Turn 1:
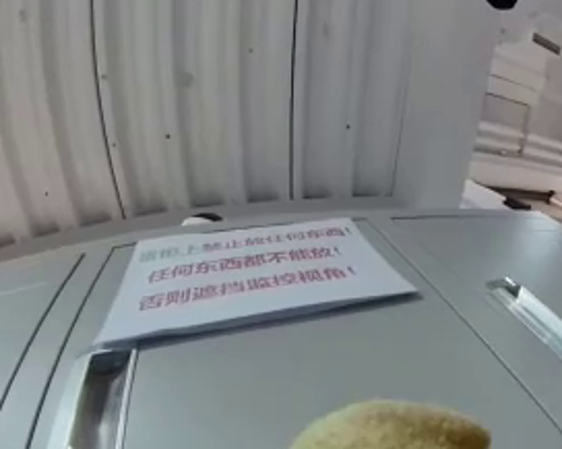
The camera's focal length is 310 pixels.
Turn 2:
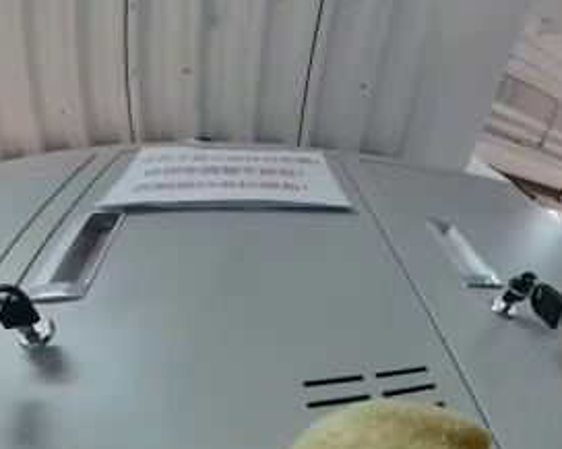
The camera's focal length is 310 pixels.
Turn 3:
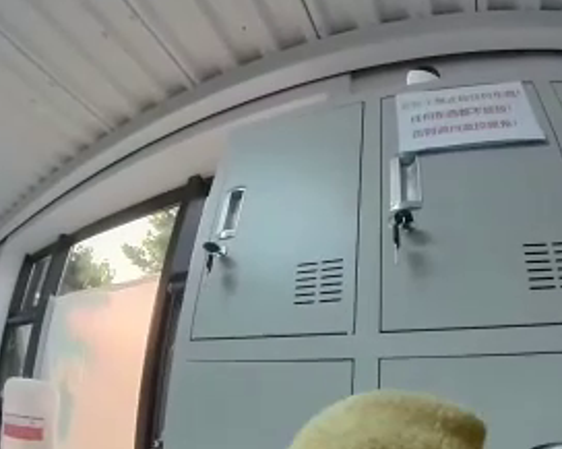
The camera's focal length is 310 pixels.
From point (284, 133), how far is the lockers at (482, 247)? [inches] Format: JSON {"result_in": 16.3}
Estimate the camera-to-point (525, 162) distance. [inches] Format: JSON {"result_in": 13.9}
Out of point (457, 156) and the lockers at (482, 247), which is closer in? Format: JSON {"result": "lockers at (482, 247)"}
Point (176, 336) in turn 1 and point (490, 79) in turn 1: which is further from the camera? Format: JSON {"result": "point (490, 79) in turn 1"}
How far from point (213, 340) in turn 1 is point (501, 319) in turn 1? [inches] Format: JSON {"result_in": 7.5}
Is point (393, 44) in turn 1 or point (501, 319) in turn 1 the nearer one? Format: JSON {"result": "point (501, 319) in turn 1"}
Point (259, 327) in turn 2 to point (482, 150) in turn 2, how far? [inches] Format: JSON {"result_in": 162.8}
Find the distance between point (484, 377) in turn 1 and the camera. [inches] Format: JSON {"result_in": 5.0}
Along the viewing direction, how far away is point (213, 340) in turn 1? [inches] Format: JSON {"result_in": 6.9}
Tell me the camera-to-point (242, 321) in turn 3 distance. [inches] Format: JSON {"result_in": 16.7}
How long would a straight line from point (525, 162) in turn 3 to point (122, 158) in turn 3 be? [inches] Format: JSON {"result_in": 86.7}
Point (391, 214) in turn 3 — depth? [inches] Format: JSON {"result_in": 15.9}
